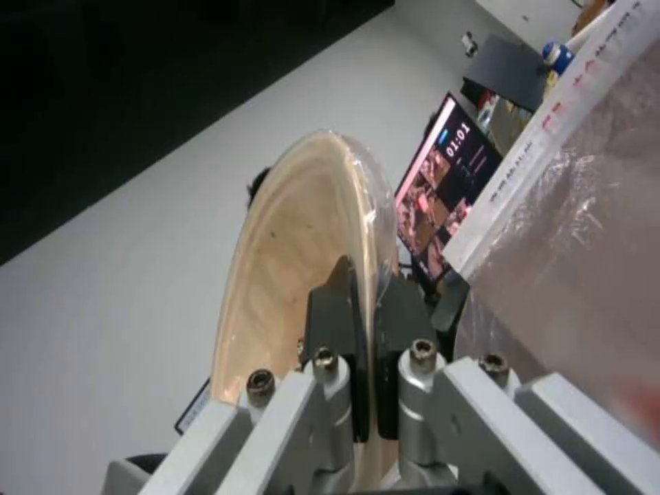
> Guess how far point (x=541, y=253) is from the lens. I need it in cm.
30.7 cm
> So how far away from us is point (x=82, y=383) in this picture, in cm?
205.8 cm
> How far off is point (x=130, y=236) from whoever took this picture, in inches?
99.8 in
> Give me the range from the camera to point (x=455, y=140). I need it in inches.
48.7 in
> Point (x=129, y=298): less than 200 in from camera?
yes
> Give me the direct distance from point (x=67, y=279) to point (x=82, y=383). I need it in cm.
57.7 cm
